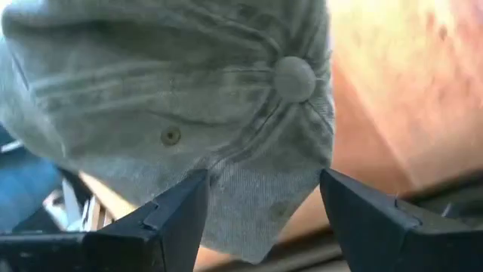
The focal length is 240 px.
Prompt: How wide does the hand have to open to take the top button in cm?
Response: 1.6 cm

